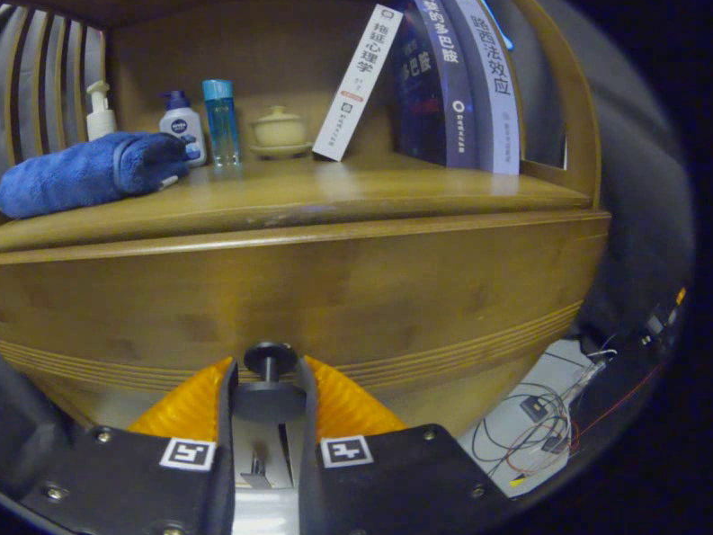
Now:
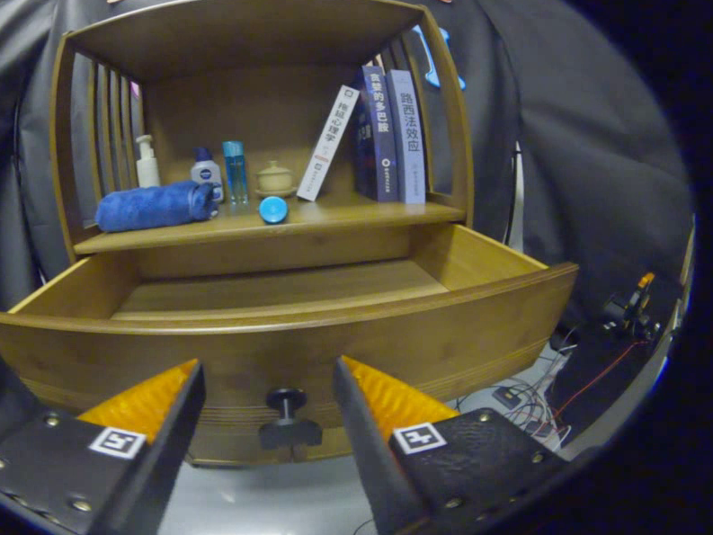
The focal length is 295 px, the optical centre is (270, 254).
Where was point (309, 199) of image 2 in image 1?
[333, 157]
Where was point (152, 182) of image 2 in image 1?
[106, 143]
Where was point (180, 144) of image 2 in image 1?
[153, 93]
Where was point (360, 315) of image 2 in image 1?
moved
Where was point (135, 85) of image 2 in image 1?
[95, 31]
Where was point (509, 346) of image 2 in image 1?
moved
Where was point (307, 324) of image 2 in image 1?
moved
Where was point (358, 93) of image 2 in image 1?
[401, 14]
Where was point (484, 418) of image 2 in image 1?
on the gripper
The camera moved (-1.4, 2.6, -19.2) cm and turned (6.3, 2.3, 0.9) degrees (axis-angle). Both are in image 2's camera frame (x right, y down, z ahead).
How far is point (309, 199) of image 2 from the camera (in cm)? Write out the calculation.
In image 1: (333, 157)
Lens distortion: too large to triangulate
Depth by eye ≈ 50.0 cm
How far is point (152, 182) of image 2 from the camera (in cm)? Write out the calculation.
In image 1: (106, 143)
Lens distortion: too large to triangulate
Depth by eye ≈ 55.1 cm
